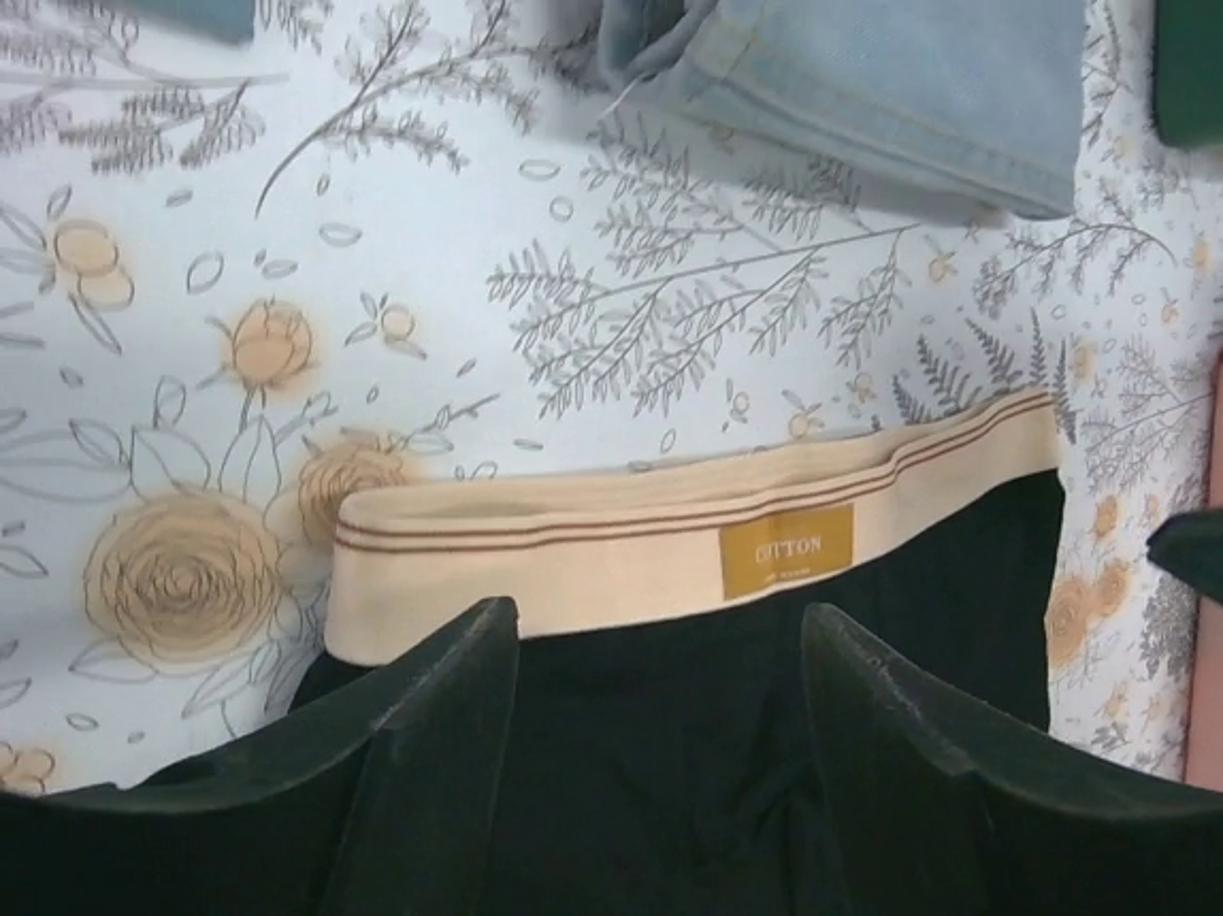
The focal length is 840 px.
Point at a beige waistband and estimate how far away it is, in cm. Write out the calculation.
Pixel: (593, 552)
Edges: (681, 467), (702, 613)
Span in pixels = √((702 - 681)² + (613 - 467)²) = 148 px
Real span ≈ 4.5 cm
Depth = focal length × real span / span in pixels = 840 × 4.5 / 148 = 25.5 cm
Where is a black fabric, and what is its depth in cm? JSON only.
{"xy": [665, 889], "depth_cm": 25.4}
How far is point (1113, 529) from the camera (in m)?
0.409
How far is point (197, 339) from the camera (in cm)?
18.0
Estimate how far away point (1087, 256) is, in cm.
36.4
